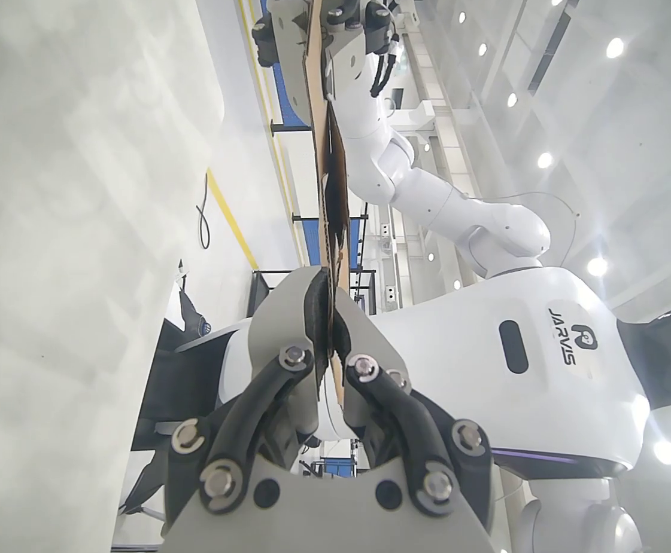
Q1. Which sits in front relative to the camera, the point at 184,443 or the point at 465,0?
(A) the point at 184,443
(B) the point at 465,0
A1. A

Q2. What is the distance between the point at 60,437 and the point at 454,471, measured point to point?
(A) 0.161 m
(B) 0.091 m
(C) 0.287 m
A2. C

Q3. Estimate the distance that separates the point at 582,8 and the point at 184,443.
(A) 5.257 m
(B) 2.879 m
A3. A

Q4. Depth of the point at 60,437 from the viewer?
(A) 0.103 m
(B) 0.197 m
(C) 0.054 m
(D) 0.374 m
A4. B

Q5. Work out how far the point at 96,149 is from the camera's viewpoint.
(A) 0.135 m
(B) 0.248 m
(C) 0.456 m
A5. B

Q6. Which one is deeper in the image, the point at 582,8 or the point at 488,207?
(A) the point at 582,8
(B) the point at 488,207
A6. A

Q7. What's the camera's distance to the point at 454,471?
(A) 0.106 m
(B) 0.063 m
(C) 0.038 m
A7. B

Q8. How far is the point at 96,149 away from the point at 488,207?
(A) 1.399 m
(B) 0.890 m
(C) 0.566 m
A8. C

